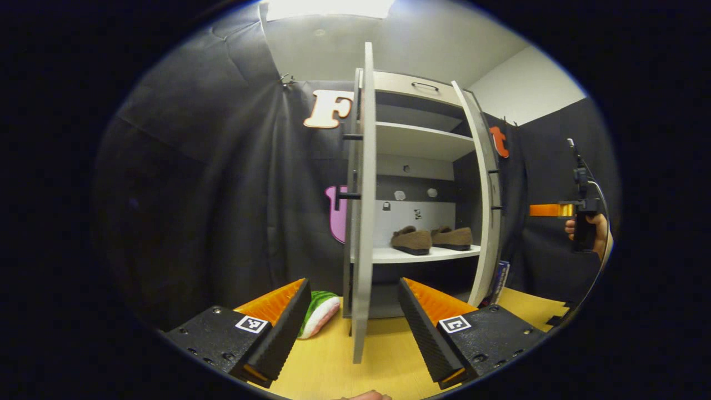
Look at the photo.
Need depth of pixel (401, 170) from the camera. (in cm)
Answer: 73.1
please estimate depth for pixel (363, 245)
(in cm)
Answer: 19.5
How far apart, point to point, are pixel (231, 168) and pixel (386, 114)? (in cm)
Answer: 65.8
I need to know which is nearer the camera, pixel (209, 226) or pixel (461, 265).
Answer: pixel (209, 226)
